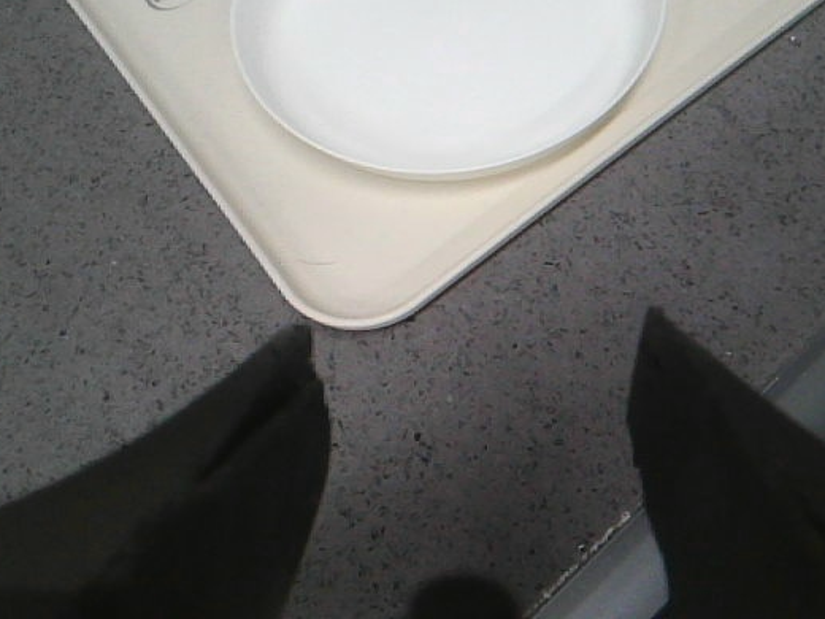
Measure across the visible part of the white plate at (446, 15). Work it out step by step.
Physical span: about 18.1 cm
Opposite edges: (232, 17), (663, 17)
Span in the image = 663 - 232 = 431 px
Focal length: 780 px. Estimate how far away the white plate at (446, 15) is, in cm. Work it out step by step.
Distance from the camera = focal length * physical span / span in the image = 780 * 18.1 / 431 = 32.8 cm
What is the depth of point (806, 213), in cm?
28.9
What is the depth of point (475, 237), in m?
0.29
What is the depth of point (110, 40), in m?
0.35
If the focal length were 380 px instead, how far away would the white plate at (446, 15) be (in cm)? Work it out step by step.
Distance from the camera = focal length * physical span / span in the image = 380 * 18.1 / 431 = 16.0 cm
